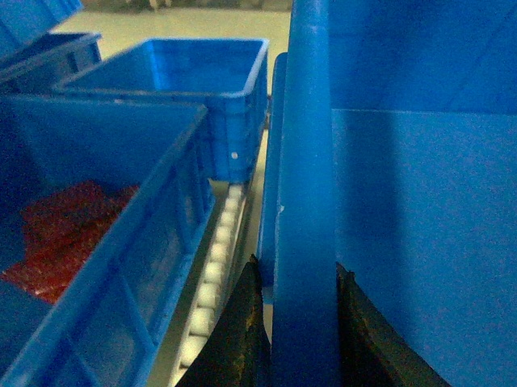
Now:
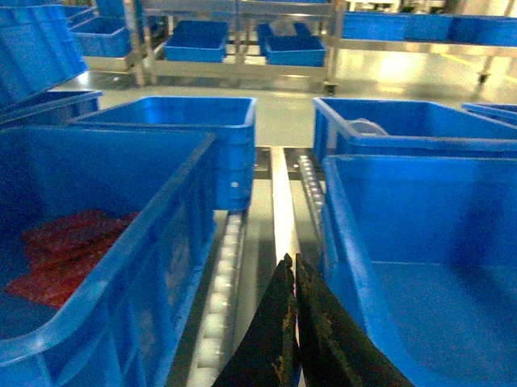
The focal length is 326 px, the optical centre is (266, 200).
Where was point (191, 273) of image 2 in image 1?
[180, 264]
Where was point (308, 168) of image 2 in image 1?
hidden
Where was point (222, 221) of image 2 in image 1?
[222, 194]
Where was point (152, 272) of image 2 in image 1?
[115, 306]
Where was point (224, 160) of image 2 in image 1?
[222, 131]
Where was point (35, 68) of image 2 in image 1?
[19, 13]
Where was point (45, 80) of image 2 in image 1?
[32, 29]
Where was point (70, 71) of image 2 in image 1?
[61, 12]
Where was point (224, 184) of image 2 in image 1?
[223, 155]
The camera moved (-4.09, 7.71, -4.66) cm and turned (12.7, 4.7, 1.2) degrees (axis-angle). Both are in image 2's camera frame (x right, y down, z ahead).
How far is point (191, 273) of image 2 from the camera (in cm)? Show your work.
Match in image 1: (180, 264)
Lens distortion: small
Without the rotation = (180, 264) rotated by (-12.7, -4.7, -1.2) degrees = (145, 349)
Shift in y = 349 − 273 = 76 px
Pixels from centre = 349 − 200 = 149 px
Depth = (focal length × move down − pixels from centre × move ahead) ÷ shift = (326 × 7.71 − 149 × (-4.66)) ÷ 76 = (2513.46 − (-694.34)) ÷ 76 = 3207.8 ÷ 76 = 42.2 cm
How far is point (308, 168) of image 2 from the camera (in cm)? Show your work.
Match in image 1: hidden, so can't triangulate
Estimated depth ≈ 89.6 cm
